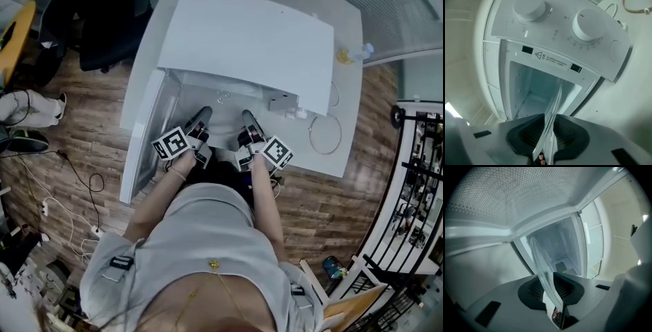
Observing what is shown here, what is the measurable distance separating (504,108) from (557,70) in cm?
27.3

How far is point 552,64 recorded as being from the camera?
12.3 centimetres

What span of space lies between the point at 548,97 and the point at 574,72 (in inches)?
15.13

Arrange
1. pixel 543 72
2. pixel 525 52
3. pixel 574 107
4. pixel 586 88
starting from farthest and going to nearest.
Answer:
pixel 543 72, pixel 574 107, pixel 586 88, pixel 525 52

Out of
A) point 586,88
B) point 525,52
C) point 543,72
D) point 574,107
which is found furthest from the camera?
point 543,72

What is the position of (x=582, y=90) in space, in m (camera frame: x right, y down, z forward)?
(0.088, 0.020, 0.144)

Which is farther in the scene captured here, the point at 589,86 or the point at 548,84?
the point at 548,84

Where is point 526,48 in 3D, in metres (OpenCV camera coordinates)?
(-0.046, -0.070, 0.112)

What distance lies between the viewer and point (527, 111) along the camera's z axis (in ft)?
1.154

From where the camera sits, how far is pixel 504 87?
178mm

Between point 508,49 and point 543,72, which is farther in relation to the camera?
point 543,72

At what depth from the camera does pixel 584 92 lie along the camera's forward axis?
0.146 metres

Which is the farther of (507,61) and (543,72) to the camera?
(543,72)

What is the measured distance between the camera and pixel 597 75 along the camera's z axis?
118 millimetres

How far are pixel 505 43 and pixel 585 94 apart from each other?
9.17 inches

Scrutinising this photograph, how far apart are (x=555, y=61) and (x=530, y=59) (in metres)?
0.055

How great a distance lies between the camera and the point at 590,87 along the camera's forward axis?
0.134 m

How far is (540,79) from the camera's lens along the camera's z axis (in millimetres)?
412

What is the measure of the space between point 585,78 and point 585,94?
4.9 cm

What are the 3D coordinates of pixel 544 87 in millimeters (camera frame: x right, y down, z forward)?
(-30, 40, 441)

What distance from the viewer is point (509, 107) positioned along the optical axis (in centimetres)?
22.4

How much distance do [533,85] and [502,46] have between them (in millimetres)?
347

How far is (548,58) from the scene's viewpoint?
0.117 metres
